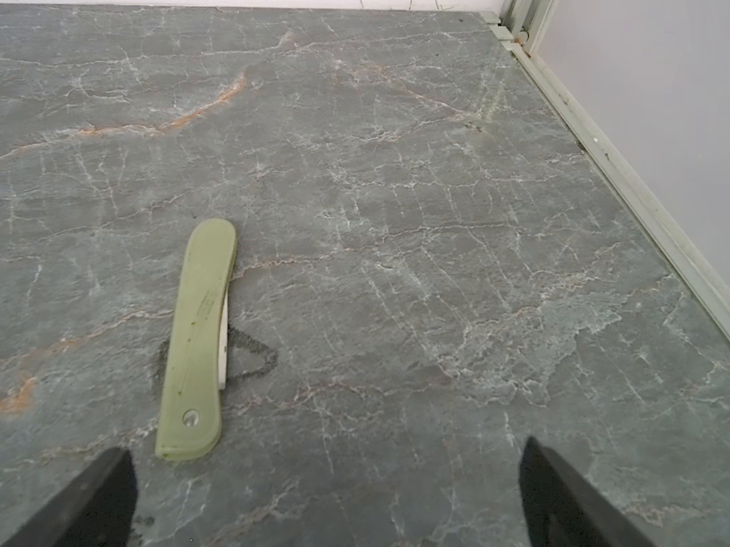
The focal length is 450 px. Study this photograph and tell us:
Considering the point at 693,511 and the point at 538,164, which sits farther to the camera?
the point at 538,164

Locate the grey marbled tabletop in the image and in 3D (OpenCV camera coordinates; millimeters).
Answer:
(373, 120), at (5, -96, 294)

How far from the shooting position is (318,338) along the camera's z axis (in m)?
0.20

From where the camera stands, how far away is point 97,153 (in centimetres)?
24.1

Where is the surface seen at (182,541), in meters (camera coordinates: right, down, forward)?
(-0.060, 0.080, 0.151)

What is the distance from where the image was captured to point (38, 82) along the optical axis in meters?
0.27

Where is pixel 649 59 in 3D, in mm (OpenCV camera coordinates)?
(205, -147, 337)

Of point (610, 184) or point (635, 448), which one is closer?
point (635, 448)

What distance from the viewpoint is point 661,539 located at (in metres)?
0.18

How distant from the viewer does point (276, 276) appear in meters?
0.21

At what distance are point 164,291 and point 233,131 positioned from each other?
0.374ft

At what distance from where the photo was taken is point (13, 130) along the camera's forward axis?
24.3 centimetres

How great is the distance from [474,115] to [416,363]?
0.621 ft

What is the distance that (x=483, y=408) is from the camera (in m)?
0.19

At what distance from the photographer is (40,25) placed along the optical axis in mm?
310

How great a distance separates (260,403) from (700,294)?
0.741 feet

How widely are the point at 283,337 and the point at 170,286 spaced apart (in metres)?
0.06

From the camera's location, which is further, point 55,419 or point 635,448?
point 635,448
